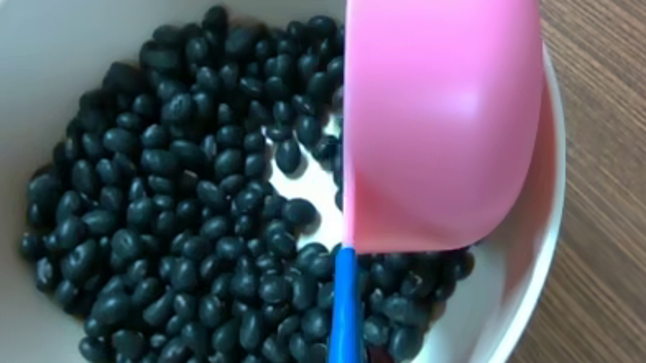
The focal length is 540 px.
is the pink scoop at (438, 78) nearer to camera compared to the surface at (538, 349) -> Yes.
I'd like the distance from the camera to the surface at (32, 179). Report lengths in cm. -> 17.7 cm.
Depth reading at the surface at (377, 311) (cm)? -> 16.3 cm.
Estimate how far from the lens the surface at (324, 122) is. Report lengths in cm. -> 18.4 cm.
In three-dimensional space, how far apart are the surface at (324, 122) and the surface at (538, 349) (cm)? -> 11.2 cm.
